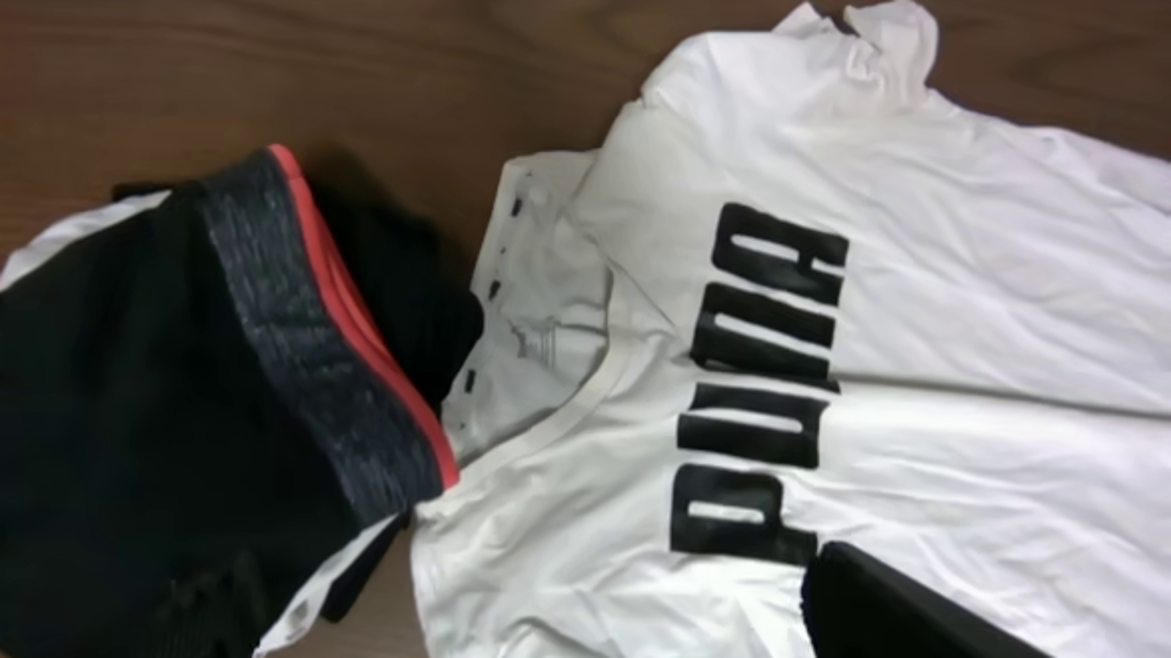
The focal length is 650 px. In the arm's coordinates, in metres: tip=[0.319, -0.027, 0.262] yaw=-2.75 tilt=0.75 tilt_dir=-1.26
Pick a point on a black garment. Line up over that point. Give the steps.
Black garment: pixel (92, 449)
Where the gripper would land: (495, 549)
Offset right in the picture ~ -0.160 m
Offset up in the picture ~ 0.037 m
Picture right, in the arm's axes = (cos(yaw), sin(yaw)) = (cos(-2.75), sin(-2.75)) = (-0.924, -0.382)
Picture up, in the arm's axes = (-sin(yaw), cos(yaw)) = (0.382, -0.924)
Move = offset right * picture right + offset up * picture up = -0.160 * (-0.924, -0.382) + 0.037 * (0.382, -0.924) = (0.162, 0.027) m
Target = tip + move = (0.319, -0.027) + (0.162, 0.027) = (0.481, 0.000) m
Distance to move = sqrt(0.162**2 + 0.027**2) = 0.164 m
Lined up before moving (within 0.02 m)? 0.164 >= 0.02, so no
